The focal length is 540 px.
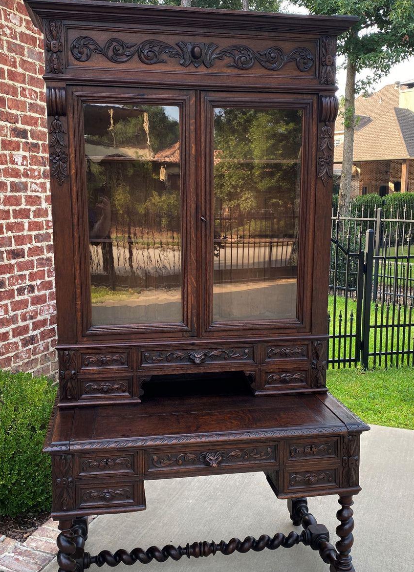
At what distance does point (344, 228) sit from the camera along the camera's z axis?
1128 centimetres

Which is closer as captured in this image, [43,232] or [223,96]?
[223,96]

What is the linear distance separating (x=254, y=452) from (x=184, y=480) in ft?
4.58

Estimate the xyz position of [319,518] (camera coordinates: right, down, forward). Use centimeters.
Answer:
(62, 129, 295)

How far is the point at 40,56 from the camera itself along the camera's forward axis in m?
4.22

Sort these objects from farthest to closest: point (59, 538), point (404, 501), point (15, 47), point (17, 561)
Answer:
point (15, 47) → point (404, 501) → point (17, 561) → point (59, 538)

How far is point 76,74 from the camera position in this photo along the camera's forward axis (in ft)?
6.94

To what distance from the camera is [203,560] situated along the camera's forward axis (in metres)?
2.62

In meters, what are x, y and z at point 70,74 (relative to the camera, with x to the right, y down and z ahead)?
(-0.53, -0.81, 2.11)

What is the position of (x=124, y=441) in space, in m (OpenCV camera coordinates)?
(-0.31, 0.60, 2.05)

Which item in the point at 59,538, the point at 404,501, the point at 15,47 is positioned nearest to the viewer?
the point at 59,538

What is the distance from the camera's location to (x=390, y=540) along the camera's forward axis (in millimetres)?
2743

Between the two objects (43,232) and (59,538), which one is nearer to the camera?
(59,538)

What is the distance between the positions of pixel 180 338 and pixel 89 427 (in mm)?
533

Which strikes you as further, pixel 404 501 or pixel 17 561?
pixel 404 501

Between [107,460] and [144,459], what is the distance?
0.14 metres

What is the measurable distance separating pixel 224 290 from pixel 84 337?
2.09 ft

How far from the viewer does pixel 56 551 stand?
103 inches

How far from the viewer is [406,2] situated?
11484 millimetres

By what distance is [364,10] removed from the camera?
1185 centimetres

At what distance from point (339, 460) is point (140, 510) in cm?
84

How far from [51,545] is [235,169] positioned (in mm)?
2029

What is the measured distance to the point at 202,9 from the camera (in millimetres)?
2043
